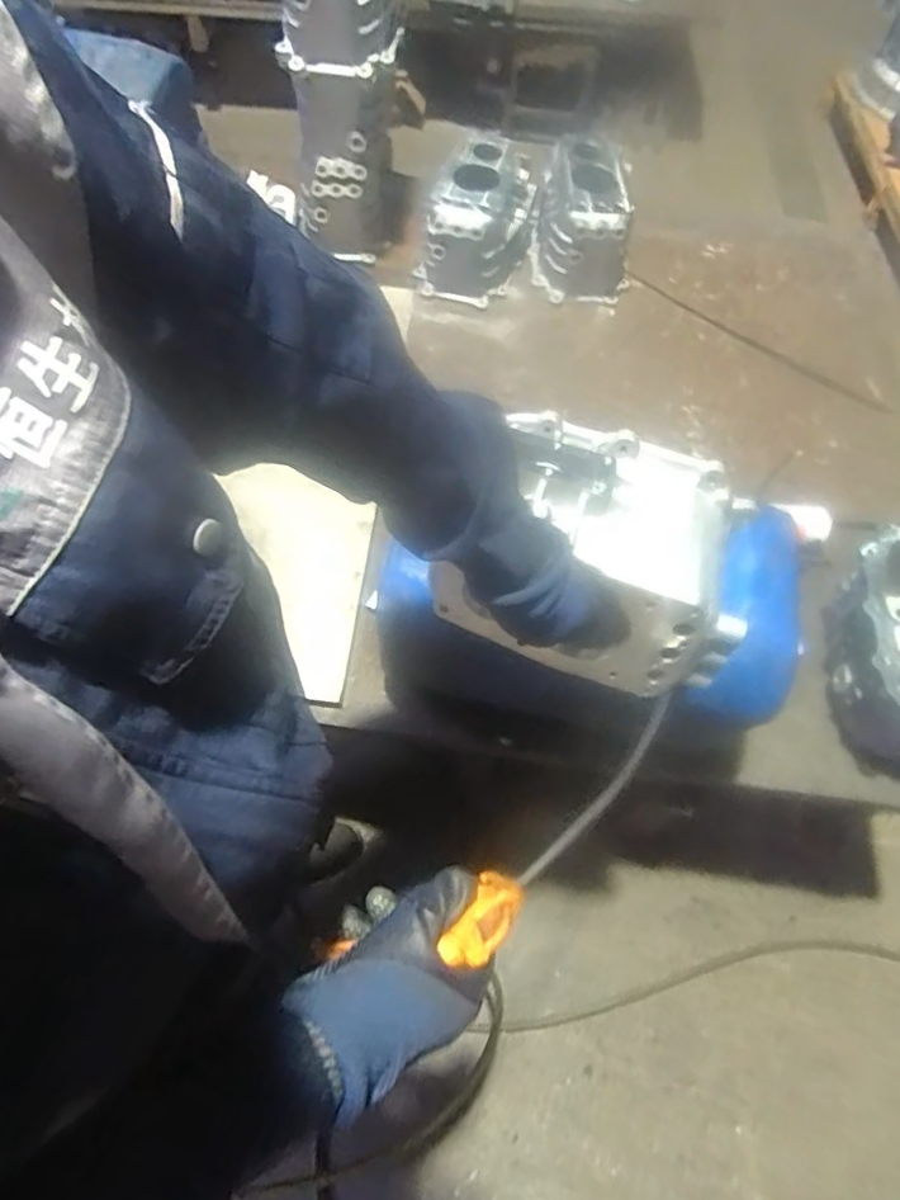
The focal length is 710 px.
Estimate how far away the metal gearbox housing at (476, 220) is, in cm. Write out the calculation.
Edges: (493, 134), (466, 305)
True size: about 30.8 cm
Size in the image = sqrt((493 - 466)^2 + (305 - 134)^2) = 173 px
Distance from the camera = focal length * true size / size in the image = 710 * 30.8 / 173 = 126.4 cm
